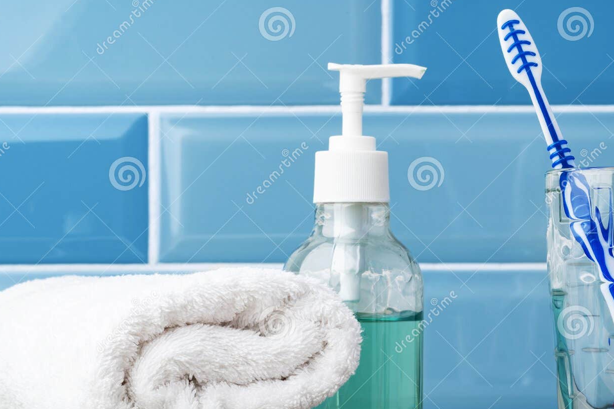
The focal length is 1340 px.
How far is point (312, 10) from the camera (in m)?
0.787
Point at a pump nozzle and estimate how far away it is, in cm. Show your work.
Position in the image: (354, 172)
Edges: (342, 296), (365, 64)
Size in the image = √((365 − 342)² + (296 − 64)²) = 233 px
Actual size ≈ 10.3 cm
Distance from the camera = focal length × actual size / size in the image = 1340 × 10.3 / 233 = 59.2 cm
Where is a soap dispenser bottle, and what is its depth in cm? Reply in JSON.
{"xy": [368, 282], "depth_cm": 59.4}
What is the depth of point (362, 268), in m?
0.595
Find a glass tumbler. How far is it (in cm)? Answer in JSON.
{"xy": [612, 341], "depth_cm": 53.4}
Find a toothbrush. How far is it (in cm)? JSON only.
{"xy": [582, 213], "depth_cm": 53.6}
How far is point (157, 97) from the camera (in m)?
0.786
